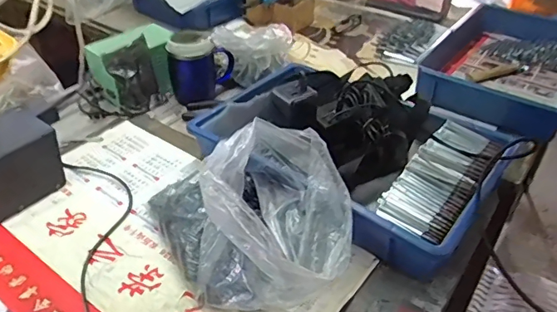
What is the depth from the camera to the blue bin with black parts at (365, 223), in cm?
71.3
